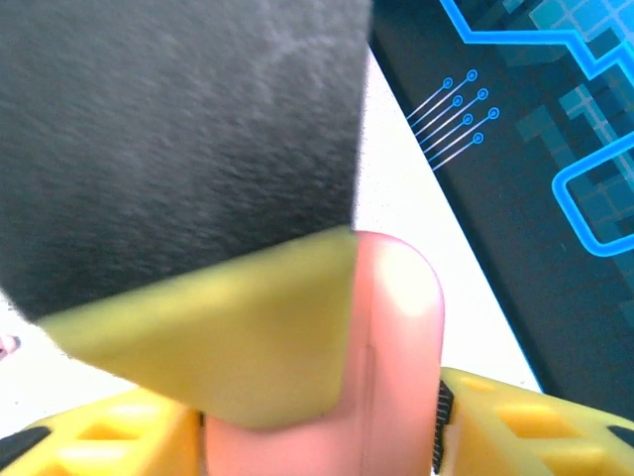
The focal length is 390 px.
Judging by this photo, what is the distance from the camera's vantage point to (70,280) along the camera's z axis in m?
0.035

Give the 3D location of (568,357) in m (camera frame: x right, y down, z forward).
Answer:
(0.374, 0.173, 0.575)

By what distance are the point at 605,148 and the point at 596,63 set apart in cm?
10.8

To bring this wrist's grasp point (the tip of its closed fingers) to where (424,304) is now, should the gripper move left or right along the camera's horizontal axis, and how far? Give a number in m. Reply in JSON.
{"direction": "right", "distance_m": 0.017}

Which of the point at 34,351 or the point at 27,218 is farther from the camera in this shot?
the point at 34,351

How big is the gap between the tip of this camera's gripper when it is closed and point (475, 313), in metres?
0.539

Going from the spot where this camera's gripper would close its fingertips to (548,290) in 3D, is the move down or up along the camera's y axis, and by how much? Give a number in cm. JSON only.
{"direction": "down", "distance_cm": 3.8}

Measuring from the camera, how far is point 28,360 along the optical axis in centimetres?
27.2

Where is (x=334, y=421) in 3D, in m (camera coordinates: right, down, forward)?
(0.003, 0.033, 0.071)

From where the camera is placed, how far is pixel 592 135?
1.671ft

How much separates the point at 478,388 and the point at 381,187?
51.3 cm

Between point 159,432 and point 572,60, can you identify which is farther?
point 572,60

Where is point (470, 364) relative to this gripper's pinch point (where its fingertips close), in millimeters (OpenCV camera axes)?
(203, 131, 428)

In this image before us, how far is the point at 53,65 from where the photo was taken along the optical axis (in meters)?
0.031

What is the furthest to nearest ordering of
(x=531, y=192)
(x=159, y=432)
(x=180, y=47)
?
(x=531, y=192) → (x=159, y=432) → (x=180, y=47)

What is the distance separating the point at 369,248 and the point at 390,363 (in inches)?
0.82

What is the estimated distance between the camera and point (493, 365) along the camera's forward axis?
1.794ft

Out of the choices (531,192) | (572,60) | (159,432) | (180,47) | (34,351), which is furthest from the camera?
(531,192)

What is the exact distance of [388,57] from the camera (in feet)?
2.408

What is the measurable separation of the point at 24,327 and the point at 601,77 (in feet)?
2.210

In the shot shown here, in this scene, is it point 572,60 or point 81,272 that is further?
point 572,60

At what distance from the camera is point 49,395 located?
0.270 metres

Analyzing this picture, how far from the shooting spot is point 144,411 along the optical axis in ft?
0.228

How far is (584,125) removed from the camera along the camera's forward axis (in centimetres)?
51.4

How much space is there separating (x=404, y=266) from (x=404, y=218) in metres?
0.519

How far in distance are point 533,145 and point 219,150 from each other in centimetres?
63.9

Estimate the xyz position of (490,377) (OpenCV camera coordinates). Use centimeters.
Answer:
(23.9, 18.8, 53.4)
